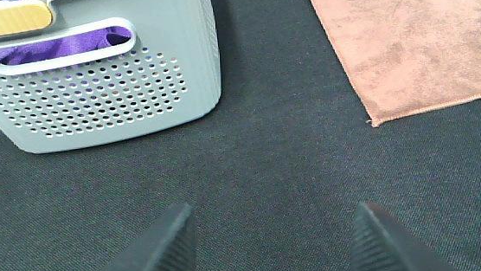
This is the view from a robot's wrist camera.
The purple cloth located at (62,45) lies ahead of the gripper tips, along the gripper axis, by 27.2 cm.
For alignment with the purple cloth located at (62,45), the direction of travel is left.
